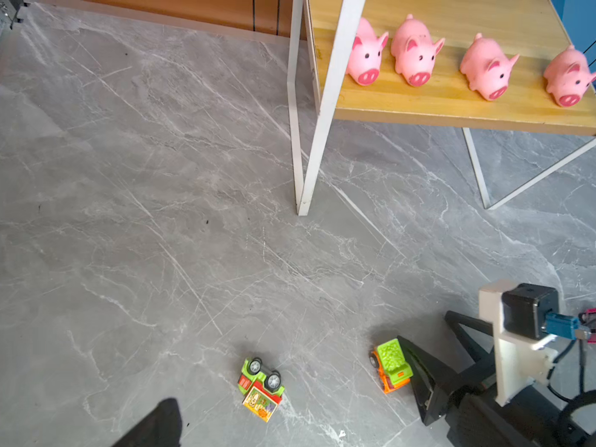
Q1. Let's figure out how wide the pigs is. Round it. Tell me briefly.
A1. Somewhere near 4cm.

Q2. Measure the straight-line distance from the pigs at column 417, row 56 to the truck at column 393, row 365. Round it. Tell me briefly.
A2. Around 27cm, point to point.

